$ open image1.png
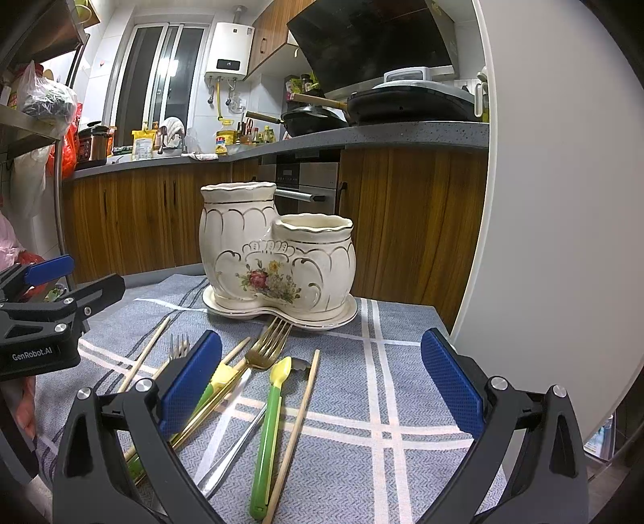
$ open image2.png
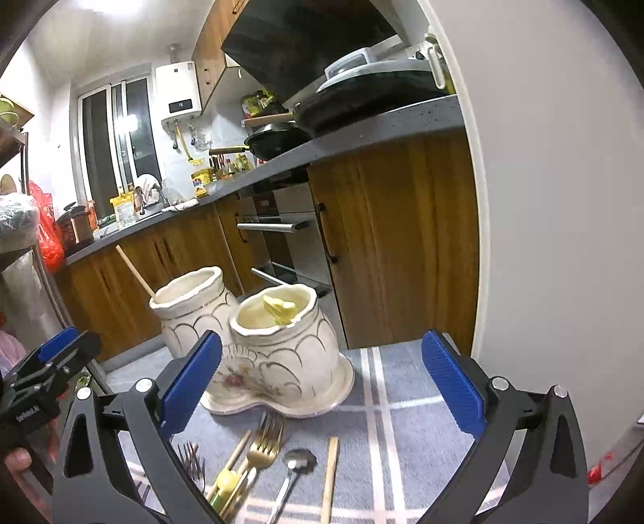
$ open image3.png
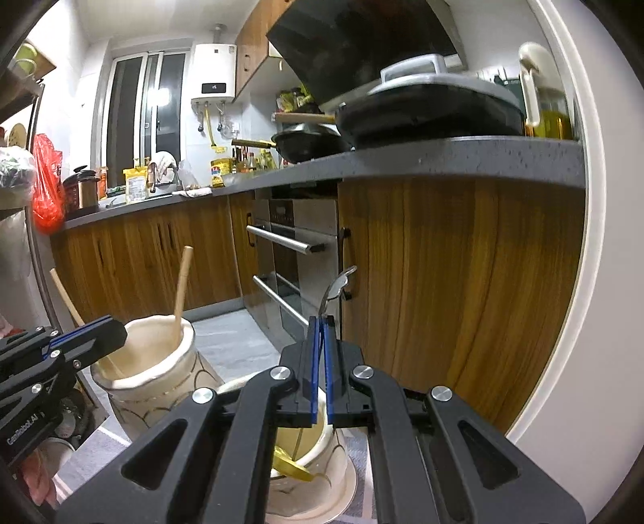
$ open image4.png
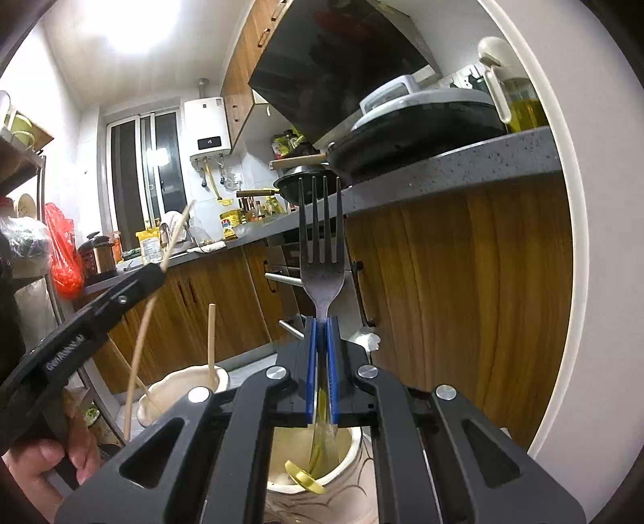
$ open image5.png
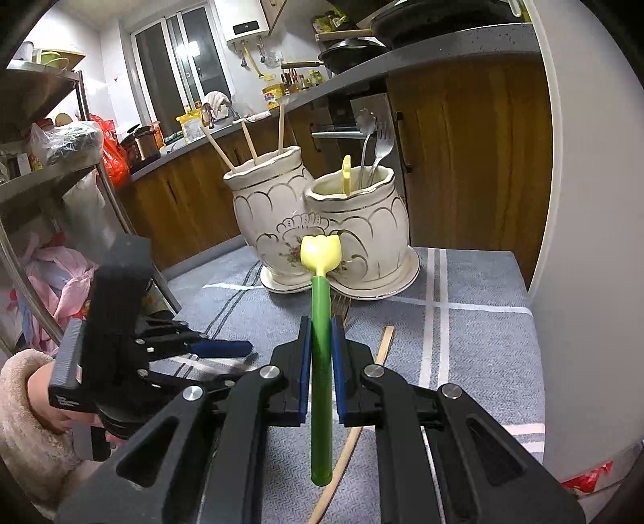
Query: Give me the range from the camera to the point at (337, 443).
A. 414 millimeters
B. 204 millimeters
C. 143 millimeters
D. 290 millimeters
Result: C
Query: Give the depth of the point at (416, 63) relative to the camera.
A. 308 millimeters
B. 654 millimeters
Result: A
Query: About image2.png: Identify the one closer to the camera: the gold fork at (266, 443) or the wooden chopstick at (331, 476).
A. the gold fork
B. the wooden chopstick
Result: B
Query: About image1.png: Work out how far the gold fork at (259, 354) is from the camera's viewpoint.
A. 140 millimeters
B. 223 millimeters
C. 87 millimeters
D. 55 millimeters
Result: B
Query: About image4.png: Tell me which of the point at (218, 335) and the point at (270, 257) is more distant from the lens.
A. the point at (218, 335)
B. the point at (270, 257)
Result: A
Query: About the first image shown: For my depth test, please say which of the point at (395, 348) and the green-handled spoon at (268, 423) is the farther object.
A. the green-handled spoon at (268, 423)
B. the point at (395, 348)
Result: B
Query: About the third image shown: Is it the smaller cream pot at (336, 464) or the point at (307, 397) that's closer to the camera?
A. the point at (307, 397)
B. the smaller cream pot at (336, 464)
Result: A
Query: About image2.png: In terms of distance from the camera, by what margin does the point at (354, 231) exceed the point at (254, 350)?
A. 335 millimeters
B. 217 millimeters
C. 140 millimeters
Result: A
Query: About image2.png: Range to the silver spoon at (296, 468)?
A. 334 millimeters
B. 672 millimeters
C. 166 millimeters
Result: C
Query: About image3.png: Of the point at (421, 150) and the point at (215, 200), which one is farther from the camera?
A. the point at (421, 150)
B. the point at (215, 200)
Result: B
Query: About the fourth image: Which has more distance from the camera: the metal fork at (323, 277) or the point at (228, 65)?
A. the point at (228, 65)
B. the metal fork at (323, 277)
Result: A
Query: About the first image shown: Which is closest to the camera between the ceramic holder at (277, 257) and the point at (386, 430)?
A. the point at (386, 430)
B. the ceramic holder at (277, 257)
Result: A
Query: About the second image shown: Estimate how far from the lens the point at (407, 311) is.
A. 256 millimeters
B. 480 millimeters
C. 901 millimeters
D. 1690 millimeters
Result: B
